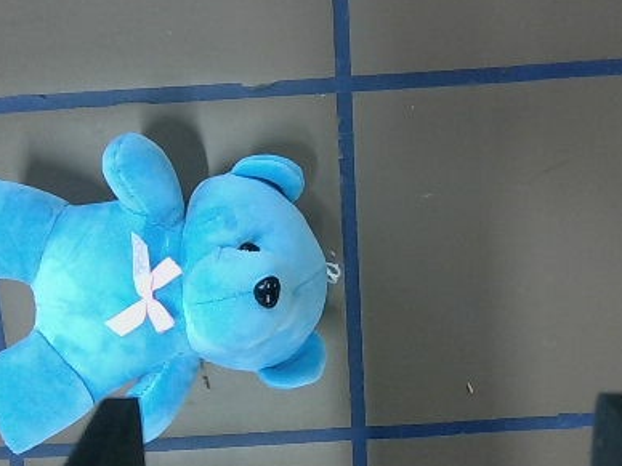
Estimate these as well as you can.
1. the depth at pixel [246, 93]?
Depth: 46.2 centimeters.
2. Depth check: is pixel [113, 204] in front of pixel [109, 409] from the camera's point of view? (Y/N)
N.
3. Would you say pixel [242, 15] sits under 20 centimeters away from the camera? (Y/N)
N.
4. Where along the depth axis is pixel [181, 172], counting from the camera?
Its depth is about 46.7 centimeters.
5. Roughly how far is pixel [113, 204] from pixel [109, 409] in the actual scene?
Straight line: 30.8 centimeters.
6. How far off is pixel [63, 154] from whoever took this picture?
Approximately 46.6 centimeters.
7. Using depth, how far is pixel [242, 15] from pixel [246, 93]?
About 4.8 centimeters.
